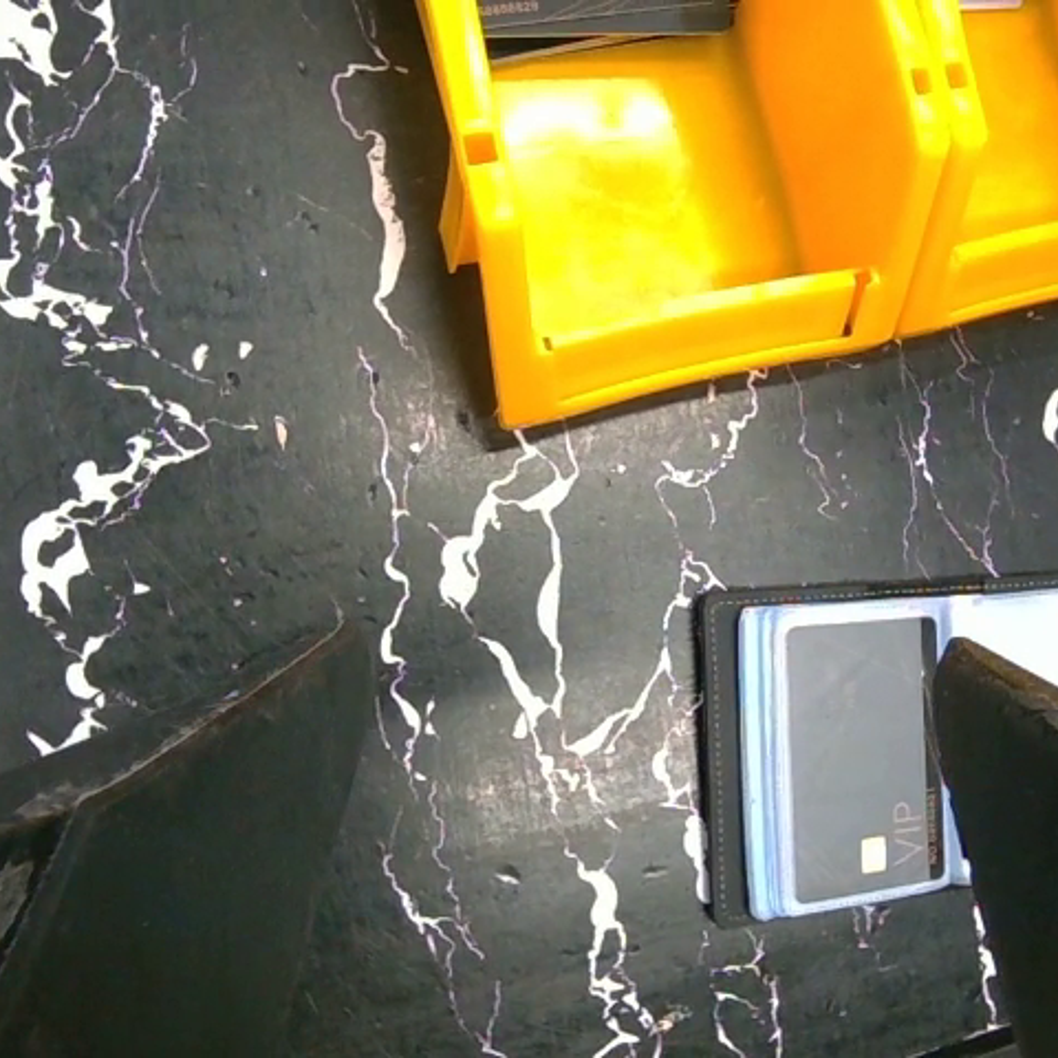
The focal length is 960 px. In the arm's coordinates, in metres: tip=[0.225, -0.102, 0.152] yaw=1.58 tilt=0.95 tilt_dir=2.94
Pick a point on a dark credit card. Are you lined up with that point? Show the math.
Dark credit card: pixel (860, 761)
Spot straight below the gripper: (515, 617)
Gap right in the picture ≈ 0.107 m
Gap up in the picture ≈ -0.045 m
Picture right, in the arm's axes = (cos(yaw), sin(yaw)) = (cos(1.58), sin(1.58)) = (-0.009, 1.000)
Picture up, in the arm's axes = (-sin(yaw), cos(yaw)) = (-1.000, -0.009)
Move = gap right × picture right + gap up × picture up = 0.107 × (-0.009, 1.000) + (-0.045) × (-1.000, -0.009) = (0.044, 0.107) m
Goal = tip + move = (0.225, -0.102) + (0.044, 0.107) = (0.269, 0.005) m
Distance to move = √(0.044² + 0.107²) = 0.116 m
Lined up (within 0.02 m)? 0.116 ≥ 0.02, so no
